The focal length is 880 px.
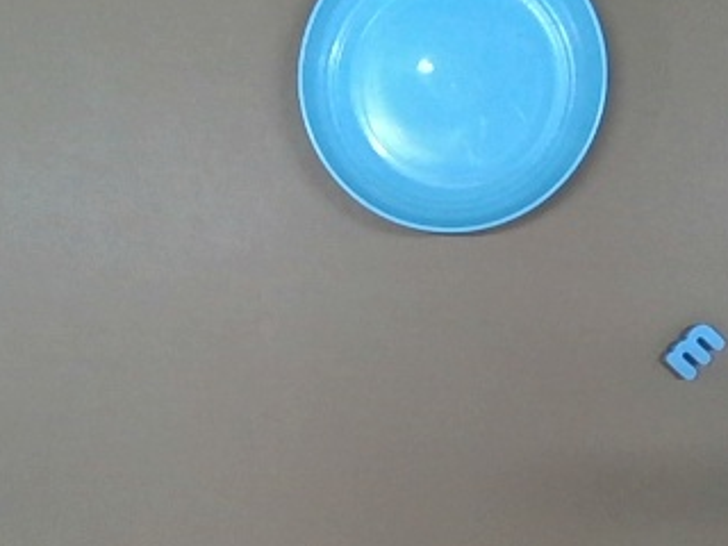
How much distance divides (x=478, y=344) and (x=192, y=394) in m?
0.205

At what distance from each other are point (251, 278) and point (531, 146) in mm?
211

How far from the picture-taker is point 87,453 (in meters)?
0.631

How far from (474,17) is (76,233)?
0.310m

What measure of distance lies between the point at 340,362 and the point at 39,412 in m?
0.220

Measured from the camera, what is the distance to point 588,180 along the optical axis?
598 millimetres

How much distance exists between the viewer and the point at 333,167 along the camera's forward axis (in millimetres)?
590

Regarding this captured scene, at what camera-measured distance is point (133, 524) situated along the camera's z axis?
62.9cm

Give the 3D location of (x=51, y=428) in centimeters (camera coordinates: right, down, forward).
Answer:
(-22.4, 11.2, 63.3)

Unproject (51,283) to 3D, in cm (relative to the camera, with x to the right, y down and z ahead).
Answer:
(-22.0, 0.8, 63.2)

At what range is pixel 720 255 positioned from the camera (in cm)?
59.2

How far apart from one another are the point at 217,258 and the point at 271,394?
0.102 metres

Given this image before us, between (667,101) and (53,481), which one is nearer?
(667,101)

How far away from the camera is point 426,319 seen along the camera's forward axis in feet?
1.999

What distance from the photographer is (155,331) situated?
626mm

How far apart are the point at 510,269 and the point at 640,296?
0.297ft

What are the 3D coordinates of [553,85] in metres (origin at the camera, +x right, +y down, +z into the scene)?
(0.126, -0.123, 0.591)

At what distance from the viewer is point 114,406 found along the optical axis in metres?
0.629

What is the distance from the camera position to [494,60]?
59.7cm
